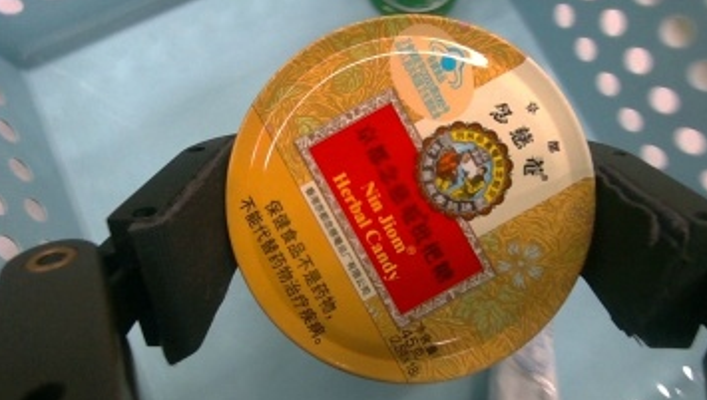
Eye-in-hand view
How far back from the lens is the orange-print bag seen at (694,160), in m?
not found
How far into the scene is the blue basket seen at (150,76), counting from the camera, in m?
0.173
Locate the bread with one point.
no bread in view
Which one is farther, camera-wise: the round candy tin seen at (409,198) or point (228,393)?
point (228,393)
